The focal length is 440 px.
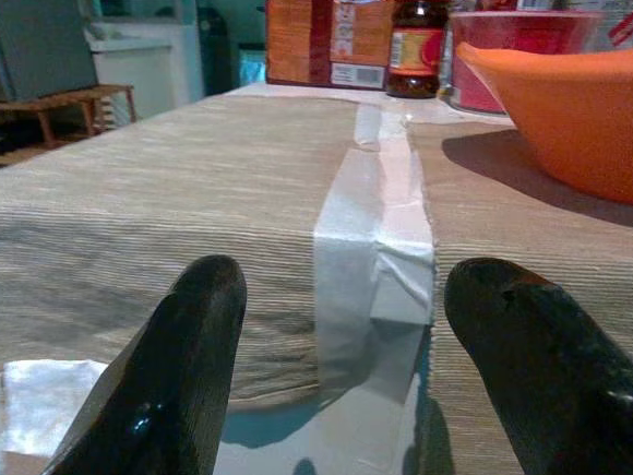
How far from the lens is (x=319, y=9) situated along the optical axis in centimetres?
53.4

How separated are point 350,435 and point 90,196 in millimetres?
176

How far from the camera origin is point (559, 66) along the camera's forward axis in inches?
6.18

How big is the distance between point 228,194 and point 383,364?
0.101m

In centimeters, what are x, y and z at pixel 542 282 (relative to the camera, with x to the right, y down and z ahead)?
(4.1, 0.8, 7.9)

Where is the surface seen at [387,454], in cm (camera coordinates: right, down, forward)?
(3.9, 11.7, 23.6)

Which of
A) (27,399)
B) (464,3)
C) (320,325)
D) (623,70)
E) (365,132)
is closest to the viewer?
(623,70)

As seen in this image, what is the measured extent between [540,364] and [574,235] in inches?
4.36

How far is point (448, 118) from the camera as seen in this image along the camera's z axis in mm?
386

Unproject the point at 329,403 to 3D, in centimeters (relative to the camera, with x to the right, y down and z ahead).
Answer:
(0.6, 8.6, 22.7)

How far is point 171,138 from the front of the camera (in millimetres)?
286

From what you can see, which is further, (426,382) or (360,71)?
(360,71)

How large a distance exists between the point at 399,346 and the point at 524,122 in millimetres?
118

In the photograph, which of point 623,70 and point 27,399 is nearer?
point 623,70

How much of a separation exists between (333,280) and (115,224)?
0.091m

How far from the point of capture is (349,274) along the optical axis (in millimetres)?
164

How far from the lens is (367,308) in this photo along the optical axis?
0.170 m

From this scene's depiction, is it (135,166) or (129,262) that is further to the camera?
(135,166)

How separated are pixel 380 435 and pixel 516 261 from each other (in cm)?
13.0

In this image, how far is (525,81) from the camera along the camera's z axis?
6.89 inches

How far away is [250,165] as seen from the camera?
23.3 centimetres

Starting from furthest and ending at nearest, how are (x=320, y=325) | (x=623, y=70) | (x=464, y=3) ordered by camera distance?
(x=464, y=3)
(x=320, y=325)
(x=623, y=70)

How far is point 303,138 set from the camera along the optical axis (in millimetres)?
289
